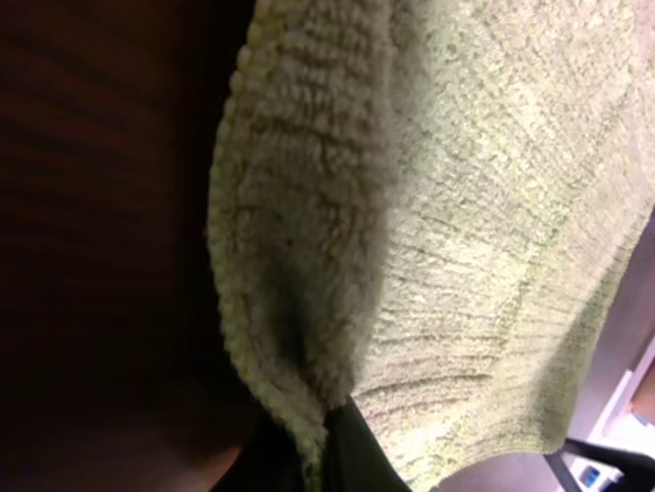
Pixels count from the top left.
[INFO] the surface at (440, 446) camera range (centimetres): 17.3
[INFO] closer: the surface at (475, 223) or the surface at (220, 345): surface at (220, 345)
[INFO] the surface at (400, 297) camera range (centimetres): 11.0
[INFO] the surface at (381, 131) camera distance (centimetres): 7.8
[INFO] the surface at (613, 260) or the surface at (461, 328) farther away: surface at (613, 260)
